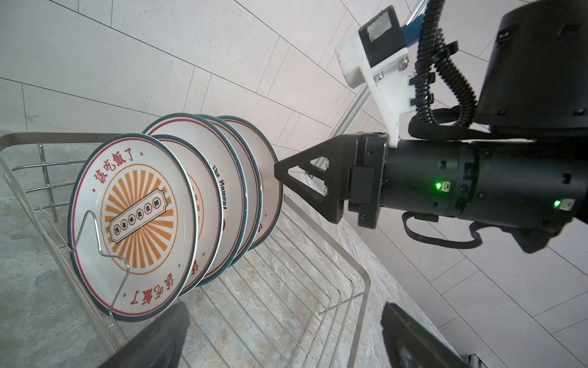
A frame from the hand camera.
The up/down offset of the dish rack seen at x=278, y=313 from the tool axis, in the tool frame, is 9 inches down.
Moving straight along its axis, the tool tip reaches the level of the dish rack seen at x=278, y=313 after 7 inches.
